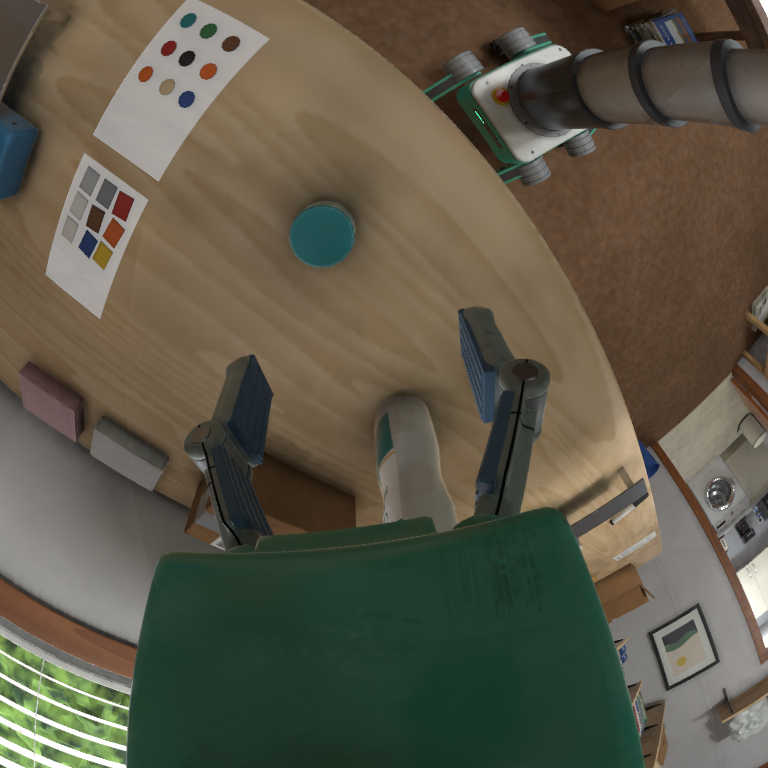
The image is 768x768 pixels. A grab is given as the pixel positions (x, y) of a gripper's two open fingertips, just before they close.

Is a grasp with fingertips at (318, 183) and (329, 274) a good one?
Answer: Yes

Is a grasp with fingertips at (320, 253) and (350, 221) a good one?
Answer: No

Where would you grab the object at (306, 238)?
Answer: [[285, 213], [364, 246]]

